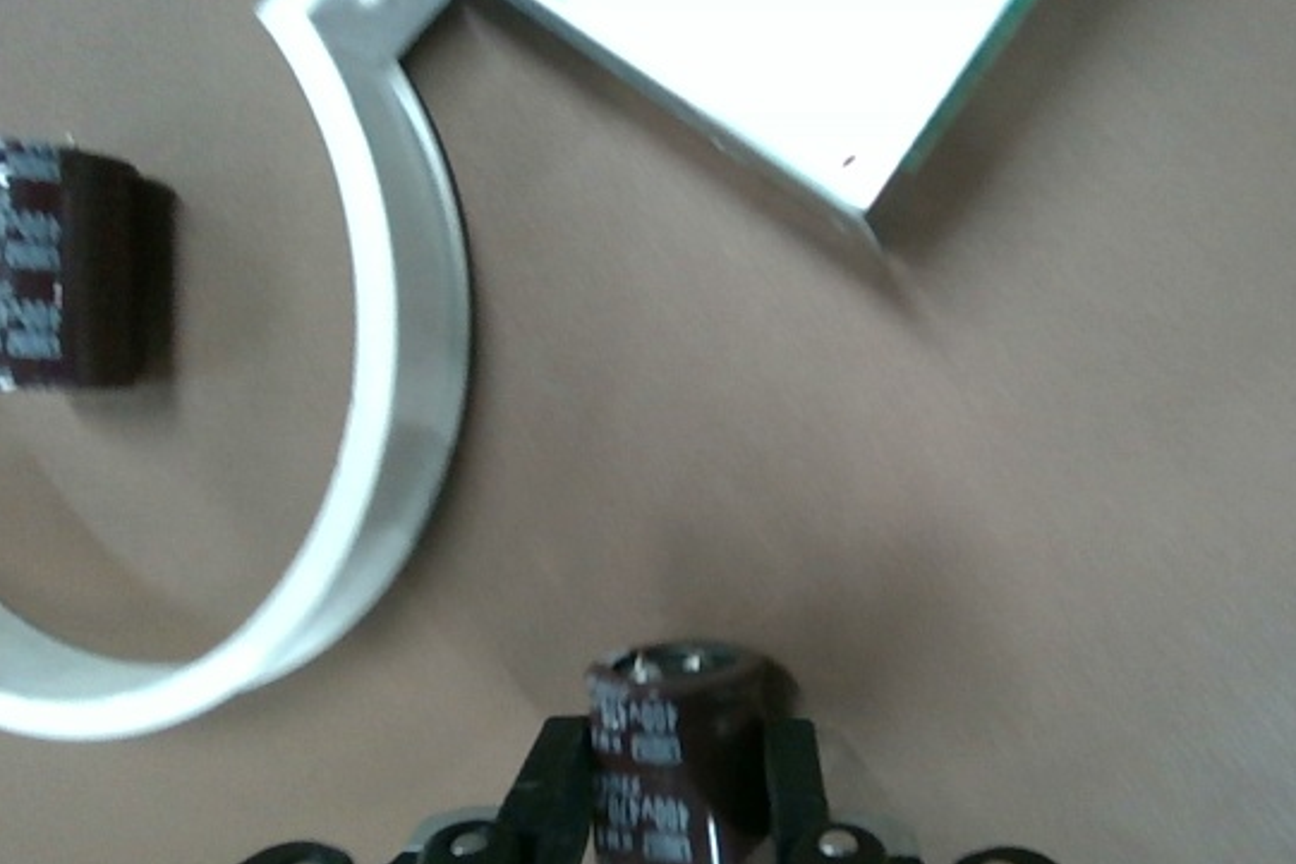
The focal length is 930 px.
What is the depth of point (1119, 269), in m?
0.148
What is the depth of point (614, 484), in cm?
17.2
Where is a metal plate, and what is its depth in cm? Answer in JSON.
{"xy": [813, 10], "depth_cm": 12.1}
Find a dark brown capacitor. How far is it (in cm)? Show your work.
Location: (51, 286)
Edges: (52, 144), (52, 386)
Span in pixels = 386 - 144 = 242 px
Real span ≈ 4.5 cm
Depth = focal length · real span / span in pixels = 930 · 4.5 / 242 = 17.3 cm
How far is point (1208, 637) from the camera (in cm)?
14.9
